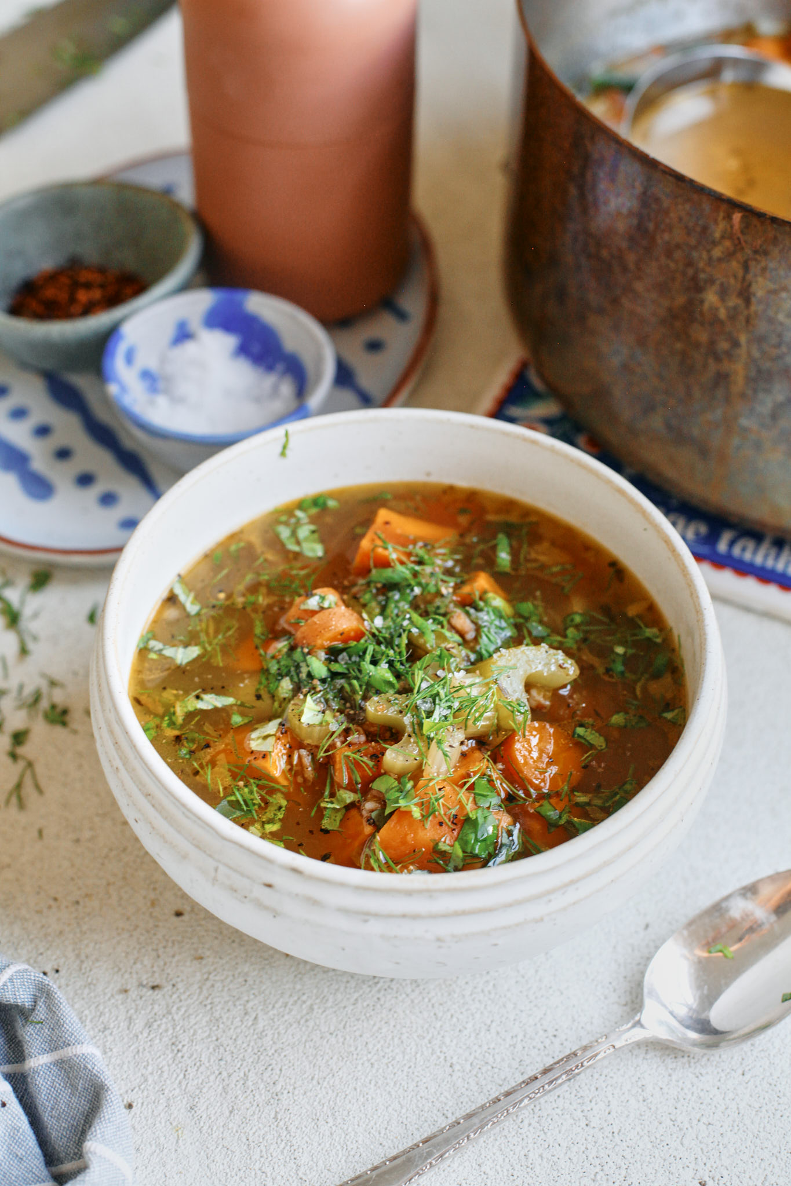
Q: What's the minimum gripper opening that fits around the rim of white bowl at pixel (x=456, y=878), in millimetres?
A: 145 mm, roughly.
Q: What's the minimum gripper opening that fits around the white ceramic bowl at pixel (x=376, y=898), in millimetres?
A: Probably around 150 mm.
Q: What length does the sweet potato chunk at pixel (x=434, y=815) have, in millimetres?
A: Maybe 33 mm.
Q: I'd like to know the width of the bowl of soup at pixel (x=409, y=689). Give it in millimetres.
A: 167 mm
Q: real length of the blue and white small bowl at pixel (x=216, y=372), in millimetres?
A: 81 mm or so.
